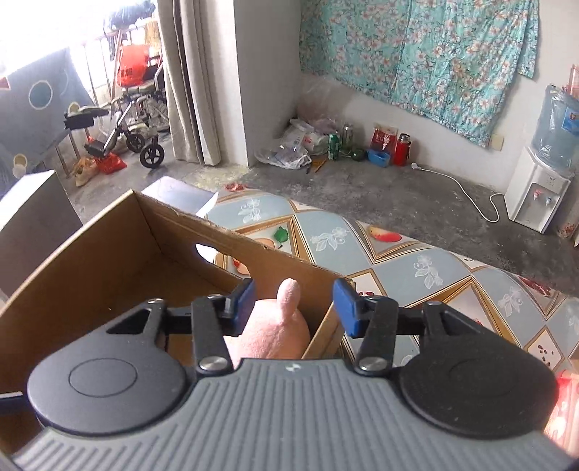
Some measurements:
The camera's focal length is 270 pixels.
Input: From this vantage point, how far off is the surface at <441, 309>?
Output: The camera is 7.5 centimetres from the surface at <441, 309>.
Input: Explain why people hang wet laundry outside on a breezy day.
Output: Moving air carries moisture away, so the laundry dries faster.
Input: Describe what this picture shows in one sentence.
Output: A dark two-fingered gripper is in front of an open cardboard box holding a rounded pink object, on a patterned surface in a room with a curtain and a water dispenser.
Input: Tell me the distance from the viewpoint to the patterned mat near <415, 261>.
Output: The camera is 35.8 centimetres from the patterned mat near <415, 261>.
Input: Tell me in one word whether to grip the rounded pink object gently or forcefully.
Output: Gently
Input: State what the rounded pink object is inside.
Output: The rounded pink object is in the open cardboard box.
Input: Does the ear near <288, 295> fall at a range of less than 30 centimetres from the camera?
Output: yes
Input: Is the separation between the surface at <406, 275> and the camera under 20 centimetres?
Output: no
